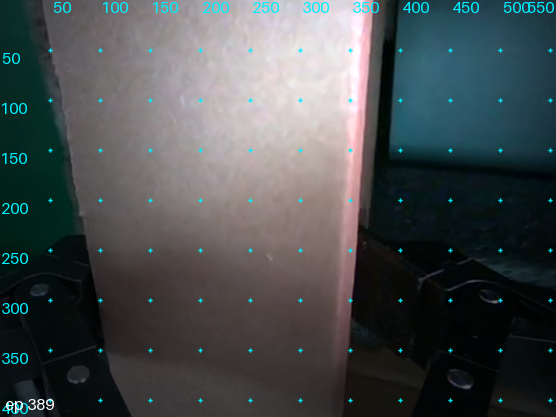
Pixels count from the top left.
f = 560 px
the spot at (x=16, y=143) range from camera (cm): 104.9
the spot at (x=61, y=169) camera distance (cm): 106.1
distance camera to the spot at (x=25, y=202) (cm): 115.1
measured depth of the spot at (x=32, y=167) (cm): 108.0
